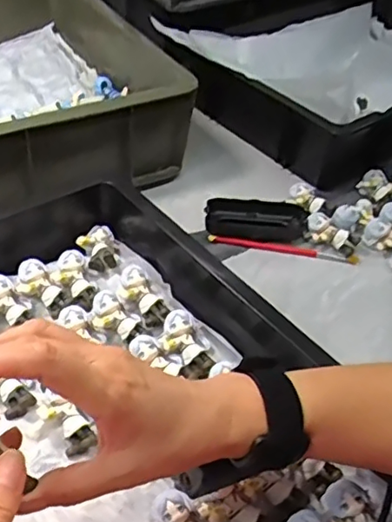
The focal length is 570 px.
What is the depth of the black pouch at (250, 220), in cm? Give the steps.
Endpoints: (205, 216), (307, 224)
Real size ≈ 11.7 cm
Size in the image = sqrt((307 - 205)^2 + (224 - 216)^2) = 102 px
Distance = focal length * real size / size in the image = 570 * 11.7 / 102 = 65.4 cm
